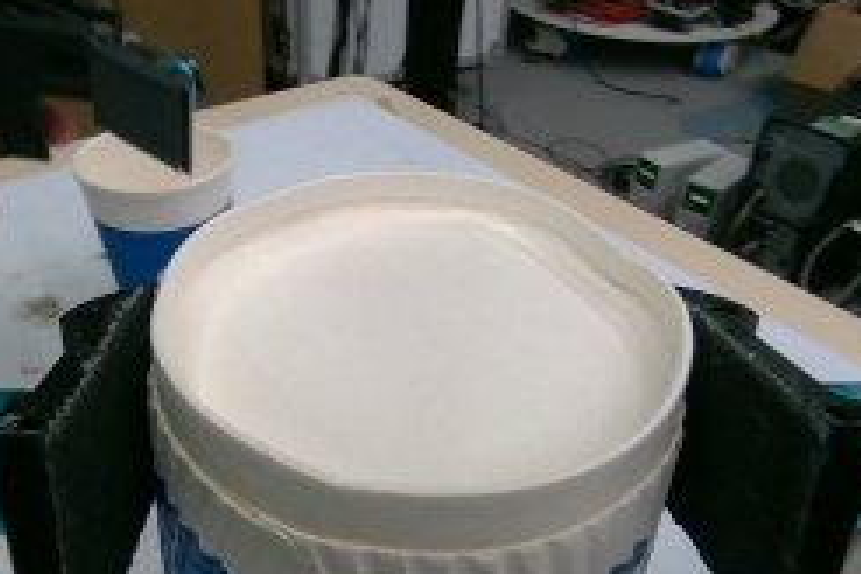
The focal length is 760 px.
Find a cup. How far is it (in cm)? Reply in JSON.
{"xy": [152, 201], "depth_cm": 35.0}
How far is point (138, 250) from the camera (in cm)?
37.1
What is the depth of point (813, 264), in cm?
148.8
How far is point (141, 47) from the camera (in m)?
0.199
